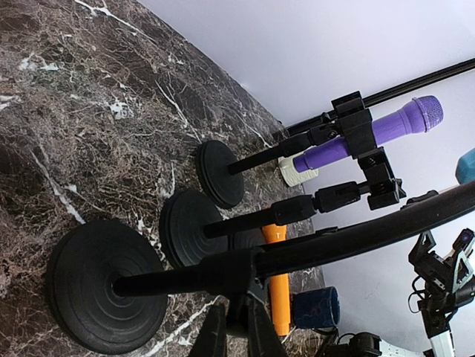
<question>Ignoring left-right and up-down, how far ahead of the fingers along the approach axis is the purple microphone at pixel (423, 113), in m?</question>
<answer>0.205 m.</answer>
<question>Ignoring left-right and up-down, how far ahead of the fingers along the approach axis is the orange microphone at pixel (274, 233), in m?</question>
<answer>0.300 m.</answer>
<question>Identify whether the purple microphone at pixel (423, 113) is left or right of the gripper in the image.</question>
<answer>Right.</answer>
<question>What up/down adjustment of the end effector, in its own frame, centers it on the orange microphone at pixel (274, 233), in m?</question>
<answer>0.178 m down.</answer>
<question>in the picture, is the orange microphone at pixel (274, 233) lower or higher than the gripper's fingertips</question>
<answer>Higher.</answer>
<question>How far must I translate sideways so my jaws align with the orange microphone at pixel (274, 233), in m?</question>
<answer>0.073 m right.</answer>
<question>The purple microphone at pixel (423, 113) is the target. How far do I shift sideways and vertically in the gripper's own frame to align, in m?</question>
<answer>0.242 m right, then 0.061 m up.</answer>
